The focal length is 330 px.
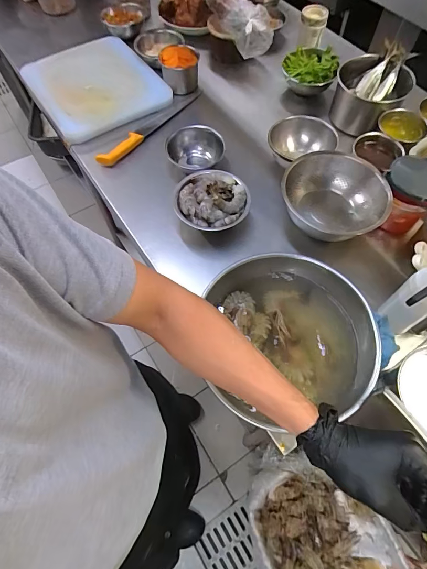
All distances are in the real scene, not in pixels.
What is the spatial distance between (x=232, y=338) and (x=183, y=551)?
119.4cm

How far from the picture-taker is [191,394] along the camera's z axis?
1.44 meters

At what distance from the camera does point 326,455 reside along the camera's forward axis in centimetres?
33.9

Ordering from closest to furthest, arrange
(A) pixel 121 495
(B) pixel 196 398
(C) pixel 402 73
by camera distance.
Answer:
(A) pixel 121 495 → (C) pixel 402 73 → (B) pixel 196 398

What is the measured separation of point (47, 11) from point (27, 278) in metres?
1.57

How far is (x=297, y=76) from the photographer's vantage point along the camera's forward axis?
3.276 feet

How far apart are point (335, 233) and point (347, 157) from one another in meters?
0.21

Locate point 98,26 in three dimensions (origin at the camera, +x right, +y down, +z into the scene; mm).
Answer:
(-440, -990, 1285)

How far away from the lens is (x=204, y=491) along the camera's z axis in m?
1.30

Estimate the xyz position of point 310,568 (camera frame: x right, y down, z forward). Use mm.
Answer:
(229, 674, 792)

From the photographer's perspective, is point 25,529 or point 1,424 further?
point 25,529

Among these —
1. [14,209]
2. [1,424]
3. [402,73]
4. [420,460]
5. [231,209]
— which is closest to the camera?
[1,424]

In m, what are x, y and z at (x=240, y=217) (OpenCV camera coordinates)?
(0.060, -0.149, 0.741)

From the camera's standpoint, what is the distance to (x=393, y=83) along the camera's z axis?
0.93 meters

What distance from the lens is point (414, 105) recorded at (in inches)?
34.35

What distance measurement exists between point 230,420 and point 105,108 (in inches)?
48.68

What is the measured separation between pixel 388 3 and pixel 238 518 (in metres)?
1.48

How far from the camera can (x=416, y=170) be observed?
30.74 inches

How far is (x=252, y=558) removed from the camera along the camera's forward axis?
3.856 feet

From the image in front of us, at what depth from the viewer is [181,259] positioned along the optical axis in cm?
81.2

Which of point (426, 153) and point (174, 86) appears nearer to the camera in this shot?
point (426, 153)

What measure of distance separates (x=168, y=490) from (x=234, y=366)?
1.234ft

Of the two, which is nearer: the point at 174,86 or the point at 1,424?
the point at 1,424
